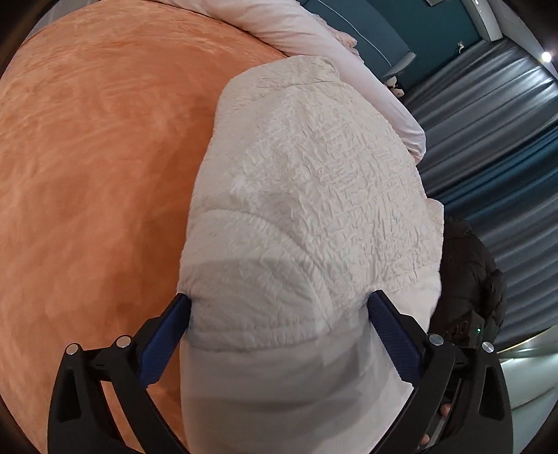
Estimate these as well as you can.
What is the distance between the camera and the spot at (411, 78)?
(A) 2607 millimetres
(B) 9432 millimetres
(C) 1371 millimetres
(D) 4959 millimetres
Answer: C
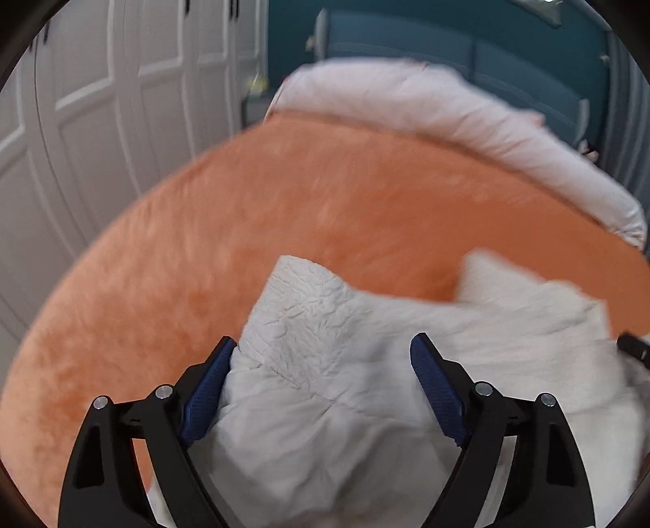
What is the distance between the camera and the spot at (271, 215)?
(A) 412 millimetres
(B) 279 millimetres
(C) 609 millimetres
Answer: B
